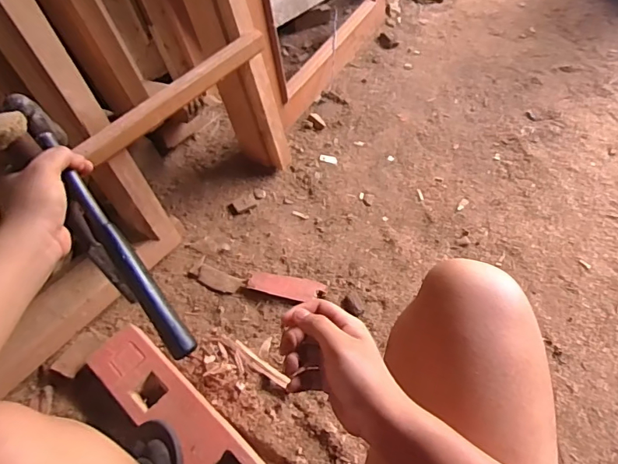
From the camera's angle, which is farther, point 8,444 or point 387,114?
point 387,114

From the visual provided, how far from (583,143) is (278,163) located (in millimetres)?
809

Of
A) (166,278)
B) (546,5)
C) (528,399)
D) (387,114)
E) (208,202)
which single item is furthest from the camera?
(546,5)

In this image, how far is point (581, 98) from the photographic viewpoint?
1.284 m

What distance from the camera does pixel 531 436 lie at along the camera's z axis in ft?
1.354

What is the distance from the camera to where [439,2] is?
5.102 feet

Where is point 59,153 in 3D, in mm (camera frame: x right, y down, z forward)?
(-236, -74, 460)

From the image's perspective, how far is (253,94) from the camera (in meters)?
0.970

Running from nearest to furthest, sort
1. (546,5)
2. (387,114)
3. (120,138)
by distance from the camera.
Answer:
1. (120,138)
2. (387,114)
3. (546,5)

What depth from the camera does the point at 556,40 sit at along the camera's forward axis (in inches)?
55.71

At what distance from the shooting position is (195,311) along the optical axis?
0.926m

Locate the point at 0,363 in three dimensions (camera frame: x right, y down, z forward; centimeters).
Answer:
(-48.5, 21.0, 75.8)

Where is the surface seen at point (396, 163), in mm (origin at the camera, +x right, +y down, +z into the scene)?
(225, -174, 1167)

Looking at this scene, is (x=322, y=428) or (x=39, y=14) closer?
(x=39, y=14)

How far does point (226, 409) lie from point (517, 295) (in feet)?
1.817

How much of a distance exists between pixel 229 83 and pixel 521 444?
84.9cm

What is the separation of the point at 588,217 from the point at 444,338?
817mm

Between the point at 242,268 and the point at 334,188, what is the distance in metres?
0.312

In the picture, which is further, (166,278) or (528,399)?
(166,278)

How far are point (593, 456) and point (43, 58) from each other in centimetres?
106.4

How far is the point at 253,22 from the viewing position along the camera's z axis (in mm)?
879

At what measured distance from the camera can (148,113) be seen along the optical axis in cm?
76.4

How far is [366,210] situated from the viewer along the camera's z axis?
1.088 m
